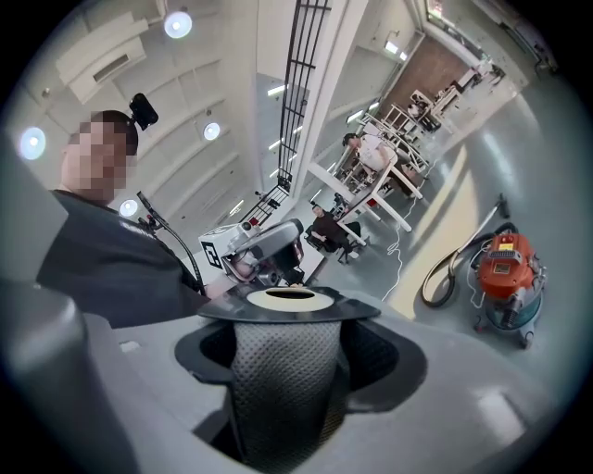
From the viewpoint of this photo, pixel (303, 265) is 4.30 m away.
Given pixel (213, 223) and pixel (379, 181), the farther one from the lens is pixel (213, 223).
The segment joining pixel (374, 189) and pixel (213, 223) has a length of 8.19 m.
